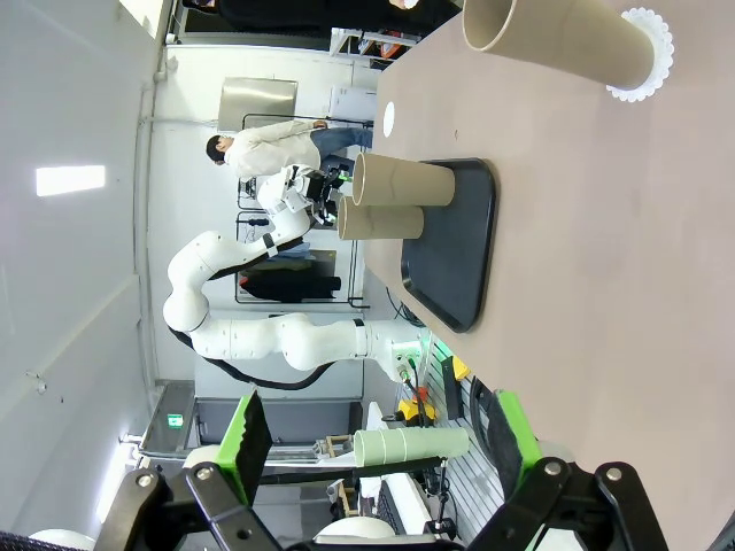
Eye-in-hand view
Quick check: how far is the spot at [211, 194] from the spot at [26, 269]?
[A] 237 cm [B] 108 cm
A
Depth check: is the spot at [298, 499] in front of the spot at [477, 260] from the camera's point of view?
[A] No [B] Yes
A
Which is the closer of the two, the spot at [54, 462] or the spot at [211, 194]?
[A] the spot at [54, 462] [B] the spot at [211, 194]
A
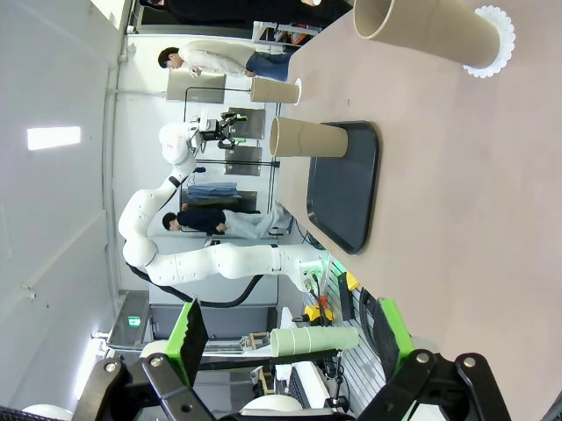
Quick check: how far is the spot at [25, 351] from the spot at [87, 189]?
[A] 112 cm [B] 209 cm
B
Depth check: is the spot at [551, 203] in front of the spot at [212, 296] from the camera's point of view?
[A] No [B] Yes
B
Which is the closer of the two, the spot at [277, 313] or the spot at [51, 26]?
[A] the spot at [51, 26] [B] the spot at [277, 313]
A
